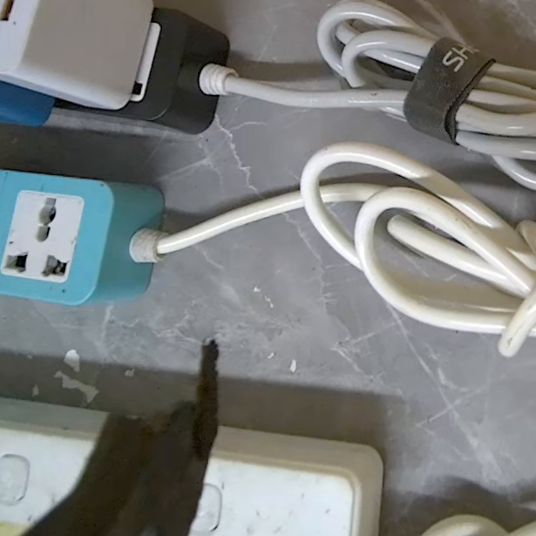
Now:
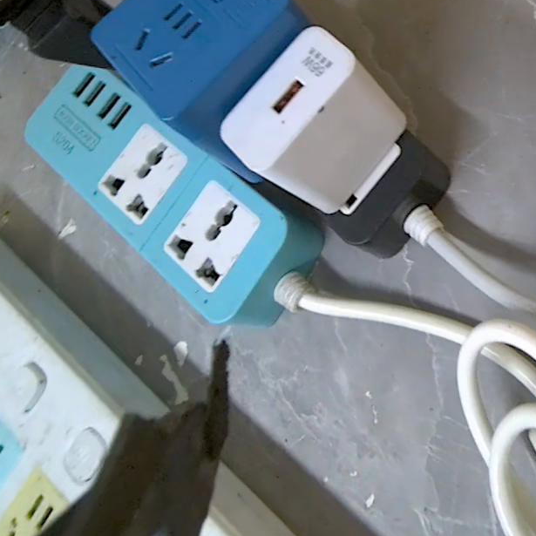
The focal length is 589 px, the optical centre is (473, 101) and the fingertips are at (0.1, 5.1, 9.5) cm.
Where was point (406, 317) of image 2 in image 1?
[259, 209]
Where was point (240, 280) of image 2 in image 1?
[88, 254]
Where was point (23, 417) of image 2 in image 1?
out of view
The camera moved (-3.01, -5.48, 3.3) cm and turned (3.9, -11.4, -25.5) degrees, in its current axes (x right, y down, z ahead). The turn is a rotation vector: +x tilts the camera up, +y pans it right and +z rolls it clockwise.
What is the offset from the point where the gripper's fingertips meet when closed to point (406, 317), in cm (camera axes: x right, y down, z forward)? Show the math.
Match in image 1: (259, 209)
Lens distortion: small
With the camera's turn undone = (259, 209) rotated by (-3.9, 11.4, 25.5) degrees = (347, 169)
Parallax in y = 169 − 317 = -148 px
Pixels from centre = 169 − 101 = 68 px
Depth = (focal length × move down − pixels from centre × move ahead) ÷ parallax = (589 × (-5.48) − 68 × 3.3) ÷ (-148) = (-3227.72 − 224.4) ÷ (-148) = -3452.12 ÷ (-148) = 23.3 cm
Right of the camera ≈ -2.6 cm
Down from the camera ≈ 8.0 cm
From the fingertips = (right, down, depth) − fingertips = (-2.6, 8.0, 23.3) − (0.1, 5.1, 9.5) = (-2.7, 2.9, 13.8) cm
Between the fingers? no
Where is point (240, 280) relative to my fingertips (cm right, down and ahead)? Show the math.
Match in image 1: (88, 254)
Lens distortion: small
With the camera's turn undone = (88, 254) rotated by (-3.9, 11.4, 25.5) degrees = (200, 137)
Parallax in y = 137 − 280 = -143 px
Pixels from centre = 137 − 101 = 36 px
Depth = (focal length × move down − pixels from centre × move ahead) ÷ parallax = (589 × (-5.48) − 36 × 3.3) ÷ (-143) = (-3227.72 − 118.8) ÷ (-143) = -3346.52 ÷ (-143) = 23.4 cm
Right of the camera ≈ -9.3 cm
Down from the camera ≈ 6.6 cm
From the fingertips = (right, down, depth) − fingertips = (-9.3, 6.6, 23.4) − (0.1, 5.1, 9.5) = (-9.4, 1.5, 13.9) cm
Between the fingers? no
